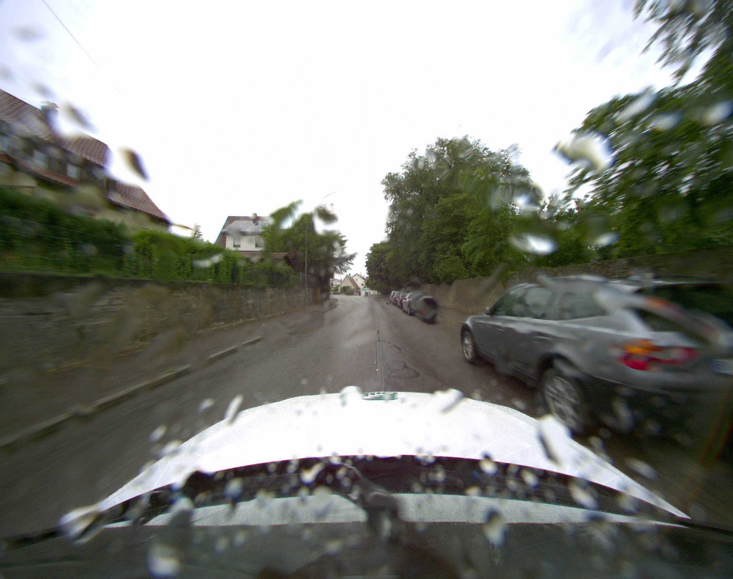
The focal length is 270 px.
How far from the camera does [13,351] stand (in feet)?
14.3

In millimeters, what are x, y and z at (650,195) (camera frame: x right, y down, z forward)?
(5933, -1938, 5838)

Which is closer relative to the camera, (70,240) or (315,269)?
(70,240)

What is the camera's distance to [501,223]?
15124 mm

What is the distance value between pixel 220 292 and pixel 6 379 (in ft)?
20.9

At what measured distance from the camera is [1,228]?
5.08 meters

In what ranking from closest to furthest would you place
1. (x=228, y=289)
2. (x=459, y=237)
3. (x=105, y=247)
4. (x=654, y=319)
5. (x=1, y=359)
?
(x=654, y=319) → (x=1, y=359) → (x=105, y=247) → (x=228, y=289) → (x=459, y=237)

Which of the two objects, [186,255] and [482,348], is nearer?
[482,348]

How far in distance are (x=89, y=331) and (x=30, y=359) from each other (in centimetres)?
103

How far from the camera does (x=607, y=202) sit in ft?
19.1

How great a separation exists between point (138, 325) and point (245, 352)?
2.56 metres

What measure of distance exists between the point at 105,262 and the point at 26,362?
3119 millimetres

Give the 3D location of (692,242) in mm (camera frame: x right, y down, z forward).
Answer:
(31849, -4483, 27250)

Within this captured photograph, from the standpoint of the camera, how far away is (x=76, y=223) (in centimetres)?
640

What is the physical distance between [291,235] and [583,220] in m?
26.6

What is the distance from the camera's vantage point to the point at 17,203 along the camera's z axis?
531cm

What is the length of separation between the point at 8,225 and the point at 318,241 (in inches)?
876

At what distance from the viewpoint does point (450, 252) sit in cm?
2280

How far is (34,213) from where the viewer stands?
18.1 feet

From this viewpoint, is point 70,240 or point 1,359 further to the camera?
point 70,240

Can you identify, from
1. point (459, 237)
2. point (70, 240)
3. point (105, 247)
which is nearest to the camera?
point (70, 240)

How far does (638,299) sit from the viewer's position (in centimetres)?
234

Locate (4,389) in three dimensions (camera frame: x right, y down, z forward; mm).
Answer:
(-5644, 1536, 4218)
